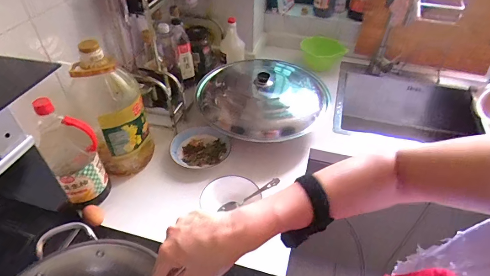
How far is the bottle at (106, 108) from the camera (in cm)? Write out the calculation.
Edge pixels: (81, 41), (140, 171)
Physical size ≈ 34.6 cm
Size in the image = sqrt((140 - 81)^2 + (171 - 41)^2) = 143 px
Focal length ≈ 320 px
Distance from the camera = focal length * physical size / size in the image = 320 * 34.6 / 143 = 77.4 cm
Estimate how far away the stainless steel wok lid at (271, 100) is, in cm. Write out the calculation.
Edge pixels: (195, 100), (331, 100)
Physical size ≈ 41.6 cm
Size in the image = 331 - 195 = 136 px
Distance from the camera = focal length * physical size / size in the image = 320 * 41.6 / 136 = 97.9 cm
